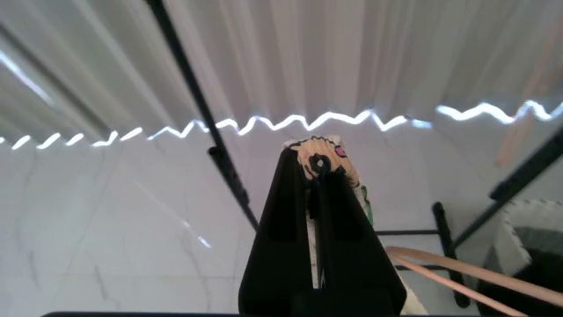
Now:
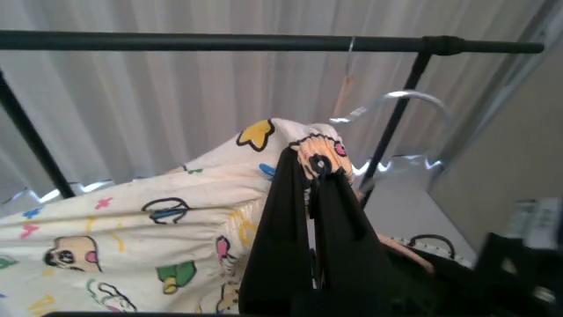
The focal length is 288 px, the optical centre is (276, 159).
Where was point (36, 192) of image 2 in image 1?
[174, 125]
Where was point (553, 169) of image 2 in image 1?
out of view
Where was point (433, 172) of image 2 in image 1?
out of view
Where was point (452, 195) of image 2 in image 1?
out of view
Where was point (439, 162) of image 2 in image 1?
out of view
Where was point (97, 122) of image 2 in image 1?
[222, 59]
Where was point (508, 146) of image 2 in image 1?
out of view
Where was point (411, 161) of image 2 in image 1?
out of view
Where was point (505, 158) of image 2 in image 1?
out of view
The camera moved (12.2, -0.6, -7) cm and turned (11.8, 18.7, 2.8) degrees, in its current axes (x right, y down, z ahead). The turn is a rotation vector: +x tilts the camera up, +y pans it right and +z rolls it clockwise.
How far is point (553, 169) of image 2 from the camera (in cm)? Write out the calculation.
Match in image 1: out of view, so can't triangulate
Depth ≈ 117.2 cm
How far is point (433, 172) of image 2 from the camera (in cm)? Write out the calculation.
Match in image 1: out of view, so can't triangulate
Depth ≈ 174.7 cm
